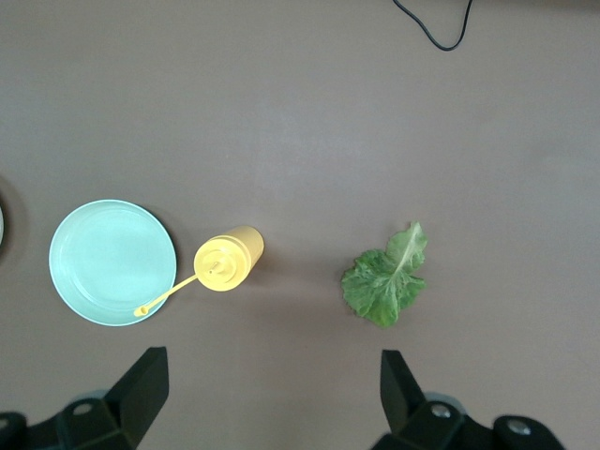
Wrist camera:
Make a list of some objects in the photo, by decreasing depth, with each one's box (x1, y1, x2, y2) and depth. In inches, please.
- light blue plate: [49, 200, 176, 326], 22.7 in
- green lettuce leaf: [341, 222, 428, 327], 22.2 in
- yellow squeeze bottle: [194, 226, 264, 292], 16.0 in

